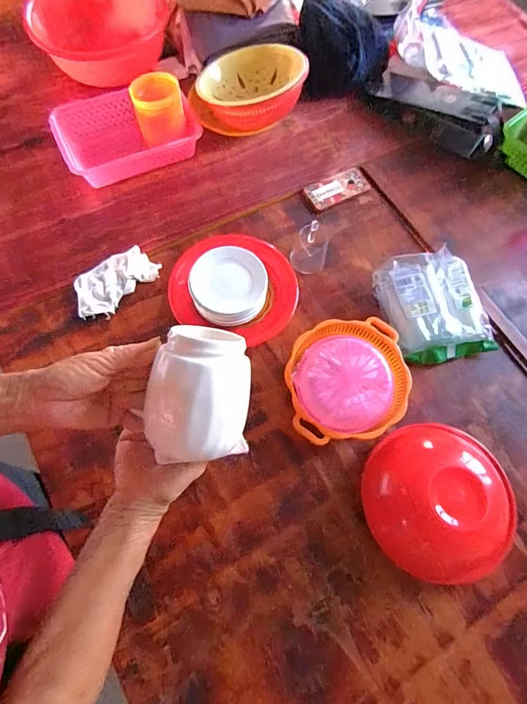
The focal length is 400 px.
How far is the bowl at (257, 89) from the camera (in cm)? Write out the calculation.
Opposite edges: (192, 89), (302, 89)
Physical size ≈ 26.6 cm
Size in pixels = 302 - 192 = 110 px
Depth = focal length × physical size / size in pixels = 400 × 26.6 / 110 = 96.7 cm
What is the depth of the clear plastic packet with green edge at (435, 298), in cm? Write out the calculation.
Opposite edges: (409, 254), (452, 360)
Physical size ≈ 23.4 cm
Size in pixels = √((452 - 409)² + (360 - 254)²) = 114 px
Depth = focal length × physical size / size in pixels = 400 × 23.4 / 114 = 82.1 cm
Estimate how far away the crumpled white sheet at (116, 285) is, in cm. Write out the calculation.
Opposite edges: (77, 315), (161, 264)
Physical size ≈ 20.2 cm
Size in pixels = √((161 - 77)² + (315 - 264)²) = 98 px
Depth = focal length × physical size / size in pixels = 400 × 20.2 / 98 = 82.4 cm
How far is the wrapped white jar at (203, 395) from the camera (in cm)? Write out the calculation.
Opposite edges: (196, 325), (196, 462)
Physical size ≈ 11.7 cm
Size in pixels = 462 - 325 = 137 px
Depth = focal length × physical size / size in pixels = 400 × 11.7 / 137 = 34.2 cm
